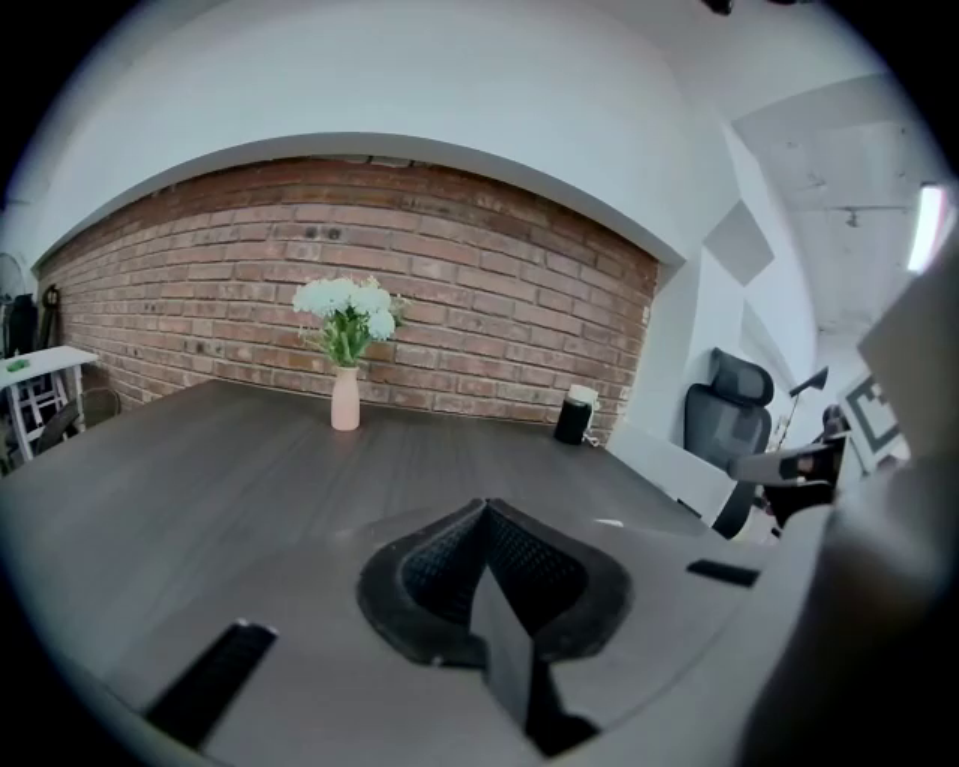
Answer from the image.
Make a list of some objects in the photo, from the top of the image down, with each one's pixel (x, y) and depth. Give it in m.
1. white flower bouquet: [351, 313]; 0.326 m
2. pink vase: [345, 405]; 0.411 m
3. black cylindrical speaker: [574, 417]; 0.567 m

